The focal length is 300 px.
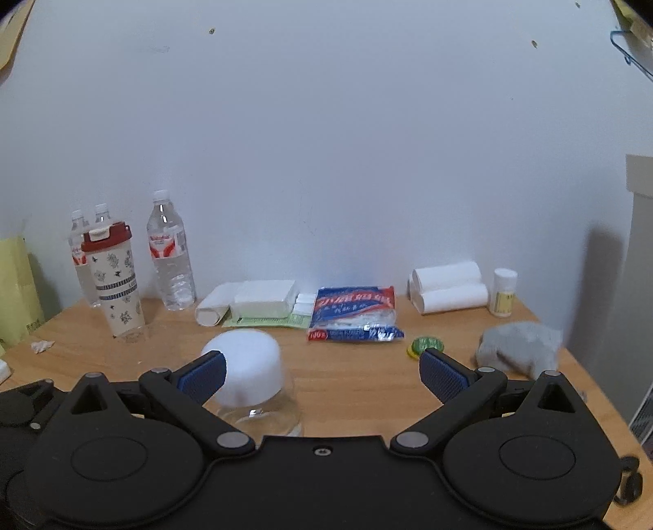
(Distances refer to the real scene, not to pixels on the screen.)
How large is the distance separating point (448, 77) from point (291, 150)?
299 millimetres

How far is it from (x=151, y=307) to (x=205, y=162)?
0.307 m

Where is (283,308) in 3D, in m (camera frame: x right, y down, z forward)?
(-0.060, 0.036, 0.463)

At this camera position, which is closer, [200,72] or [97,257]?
[97,257]

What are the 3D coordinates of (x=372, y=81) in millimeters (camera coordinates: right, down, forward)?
(80, -327, 407)

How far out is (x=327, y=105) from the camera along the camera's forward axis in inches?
16.92

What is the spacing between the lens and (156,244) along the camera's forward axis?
0.483m

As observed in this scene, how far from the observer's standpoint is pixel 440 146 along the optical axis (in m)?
0.435

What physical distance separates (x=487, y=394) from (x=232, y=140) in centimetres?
52.0

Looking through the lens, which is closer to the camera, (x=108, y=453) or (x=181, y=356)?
(x=108, y=453)

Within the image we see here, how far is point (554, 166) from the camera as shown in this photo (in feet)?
1.350

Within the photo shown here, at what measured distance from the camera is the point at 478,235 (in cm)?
48.0

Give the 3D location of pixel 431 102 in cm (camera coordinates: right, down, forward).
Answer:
(17.8, -29.7, 40.9)

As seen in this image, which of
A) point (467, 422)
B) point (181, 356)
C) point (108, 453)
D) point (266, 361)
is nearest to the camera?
point (108, 453)

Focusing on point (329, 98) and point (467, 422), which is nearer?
point (467, 422)

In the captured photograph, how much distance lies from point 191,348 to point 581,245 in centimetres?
74.6

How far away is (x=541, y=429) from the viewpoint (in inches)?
2.01

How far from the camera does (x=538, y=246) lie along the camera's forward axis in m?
0.470

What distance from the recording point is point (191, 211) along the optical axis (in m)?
0.517

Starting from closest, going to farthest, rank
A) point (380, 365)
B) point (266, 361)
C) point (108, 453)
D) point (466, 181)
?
point (108, 453) < point (266, 361) < point (380, 365) < point (466, 181)

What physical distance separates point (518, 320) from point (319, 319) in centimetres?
31.6

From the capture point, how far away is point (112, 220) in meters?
0.538

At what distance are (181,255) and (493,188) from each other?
0.569 m
